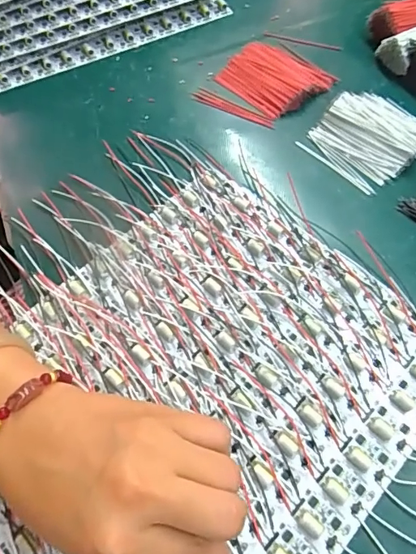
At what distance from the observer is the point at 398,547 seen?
9.51 inches

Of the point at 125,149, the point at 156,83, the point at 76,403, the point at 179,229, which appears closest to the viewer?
the point at 76,403

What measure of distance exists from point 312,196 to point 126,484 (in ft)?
0.842

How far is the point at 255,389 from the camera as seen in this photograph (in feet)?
0.944

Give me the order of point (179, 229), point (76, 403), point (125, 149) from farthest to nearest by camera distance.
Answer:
point (125, 149), point (179, 229), point (76, 403)

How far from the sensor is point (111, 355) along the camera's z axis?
303mm

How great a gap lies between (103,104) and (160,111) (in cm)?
5.8

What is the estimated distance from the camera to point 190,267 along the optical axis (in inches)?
13.05

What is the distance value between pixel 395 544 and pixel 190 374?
146 millimetres

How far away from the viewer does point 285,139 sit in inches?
15.48

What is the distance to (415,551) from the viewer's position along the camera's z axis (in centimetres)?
24.0

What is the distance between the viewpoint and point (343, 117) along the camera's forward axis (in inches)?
15.05

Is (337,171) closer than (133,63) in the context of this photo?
Yes

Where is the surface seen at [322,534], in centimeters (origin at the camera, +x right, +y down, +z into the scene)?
(6.2, 14.0, 24.8)

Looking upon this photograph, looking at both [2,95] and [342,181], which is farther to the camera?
[2,95]

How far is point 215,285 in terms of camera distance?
32.3 cm

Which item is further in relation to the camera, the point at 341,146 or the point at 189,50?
the point at 189,50

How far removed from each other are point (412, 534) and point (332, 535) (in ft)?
0.139

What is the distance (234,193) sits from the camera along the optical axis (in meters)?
0.364

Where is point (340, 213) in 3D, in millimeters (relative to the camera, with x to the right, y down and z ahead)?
(104, -50, 350)

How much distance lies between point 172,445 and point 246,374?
93 mm

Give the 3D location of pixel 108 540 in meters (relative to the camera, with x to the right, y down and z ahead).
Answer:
(-0.039, 0.104, 0.184)
